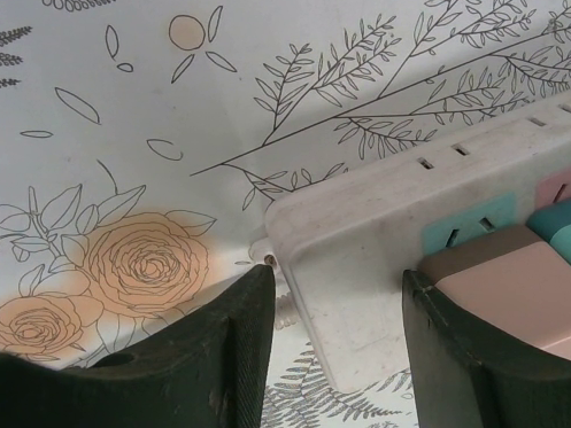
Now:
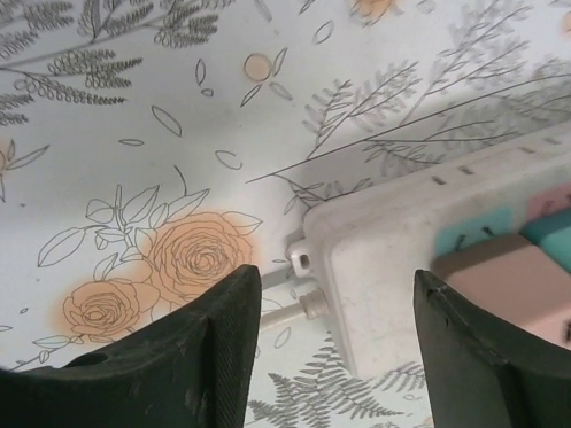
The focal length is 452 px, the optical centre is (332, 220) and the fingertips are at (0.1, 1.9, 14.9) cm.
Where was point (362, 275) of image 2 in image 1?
[332, 282]
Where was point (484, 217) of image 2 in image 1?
[482, 207]
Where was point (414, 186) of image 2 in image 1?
[395, 172]
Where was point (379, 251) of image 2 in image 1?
[352, 254]
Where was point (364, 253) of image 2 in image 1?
[333, 256]
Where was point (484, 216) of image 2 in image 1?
[482, 206]
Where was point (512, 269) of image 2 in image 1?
[518, 276]
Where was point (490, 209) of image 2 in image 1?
[489, 197]
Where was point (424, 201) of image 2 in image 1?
[405, 191]
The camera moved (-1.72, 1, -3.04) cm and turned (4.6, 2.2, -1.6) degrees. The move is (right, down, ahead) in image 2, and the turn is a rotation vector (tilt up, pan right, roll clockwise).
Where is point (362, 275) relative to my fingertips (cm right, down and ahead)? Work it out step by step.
In image 1: (332, 282)
Lens distortion: small
Without the rotation = (332, 282) rotated by (-4.6, -2.2, 1.6) degrees = (312, 319)
Parallax in x = 312 - 362 = -50 px
Pixels from centre = 312 - 332 = -20 px
Depth = (focal length * move right - pixels from centre * move ahead) / parallax = (452 * (-1.72) - (-20) * (-3.04)) / (-50) = (-777.44 - 60.8) / (-50) = -838.24 / (-50) = 16.8 cm
Right of the camera = (x - centre x) * depth / focal length = (362 - 332) * 16.8 / 452 = 1.1 cm
Down from the camera = (y - centre y) * depth / focal length = (275 - 220) * 16.8 / 452 = 2.0 cm
Offset = (right, down, depth) - fingertips = (1.1, 2.0, 16.8) - (0.1, 1.9, 14.9) = (1.0, 0.1, 1.9) cm
Between the fingers? maybe
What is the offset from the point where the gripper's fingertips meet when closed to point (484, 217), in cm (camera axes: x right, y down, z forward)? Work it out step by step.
In image 1: (482, 207)
Lens distortion: small
Without the rotation = (482, 207) rotated by (-4.6, -2.2, 1.6) degrees = (463, 247)
Parallax in y = 247 - 217 = 30 px
Pixels from centre = 247 - 220 = 27 px
Depth = (focal length * move down - pixels from centre * move ahead) / parallax = (452 * 1 - 27 * (-3.04)) / 30 = (452 - (-82.08)) / 30 = 534.08 / 30 = 17.8 cm
Right of the camera = (x - centre x) * depth / focal length = (484 - 332) * 17.8 / 452 = 6.0 cm
Down from the camera = (y - centre y) * depth / focal length = (217 - 220) * 17.8 / 452 = -0.1 cm
Offset = (right, down, depth) - fingertips = (6.0, -0.1, 17.8) - (0.1, 1.9, 14.9) = (5.9, -2.0, 2.9) cm
Between the fingers? no
